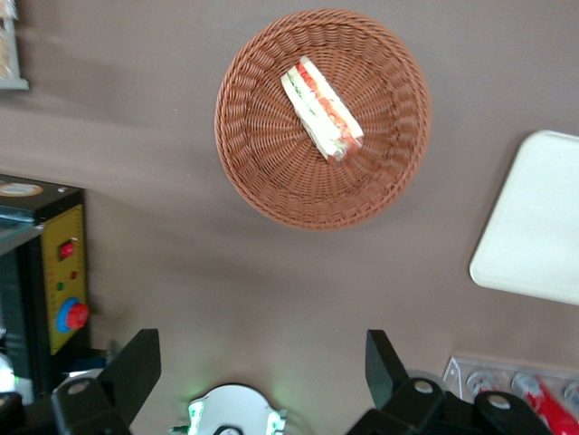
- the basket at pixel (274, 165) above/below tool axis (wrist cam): 75 millimetres up
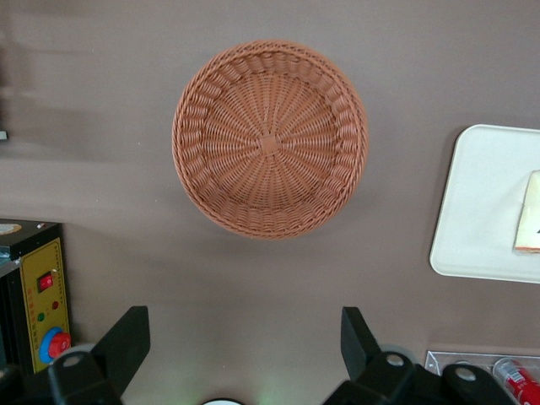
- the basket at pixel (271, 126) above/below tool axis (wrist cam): 120 millimetres up
